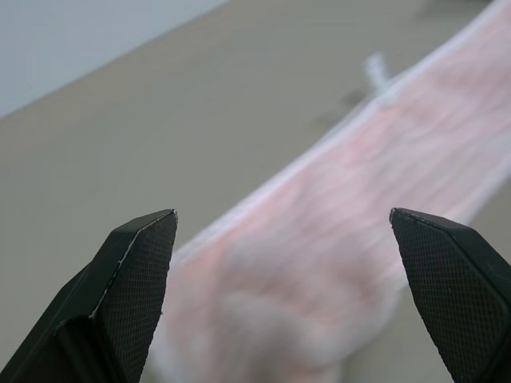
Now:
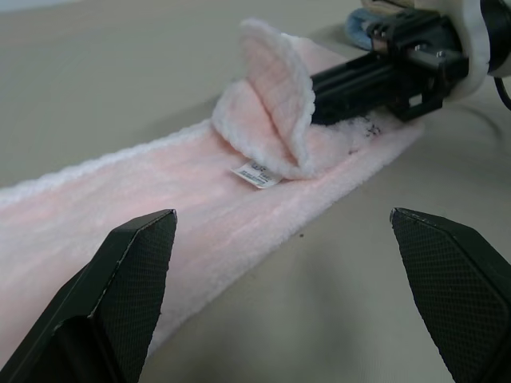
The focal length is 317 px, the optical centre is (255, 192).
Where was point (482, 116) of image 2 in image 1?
out of view
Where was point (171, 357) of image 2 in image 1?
hidden
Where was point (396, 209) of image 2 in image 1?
on the gripper
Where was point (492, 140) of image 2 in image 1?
out of view
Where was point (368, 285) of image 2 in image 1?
out of view
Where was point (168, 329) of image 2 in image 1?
hidden
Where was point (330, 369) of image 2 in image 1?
out of view
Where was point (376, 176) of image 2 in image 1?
out of view
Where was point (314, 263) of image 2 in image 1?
out of view
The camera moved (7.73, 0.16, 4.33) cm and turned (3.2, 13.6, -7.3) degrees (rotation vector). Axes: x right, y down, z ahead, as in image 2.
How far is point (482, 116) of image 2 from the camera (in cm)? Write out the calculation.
In image 1: out of view, so can't triangulate
Depth ≈ 24.8 cm
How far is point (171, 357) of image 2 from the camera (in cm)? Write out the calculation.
In image 1: hidden, so can't triangulate
Depth ≈ 11.4 cm
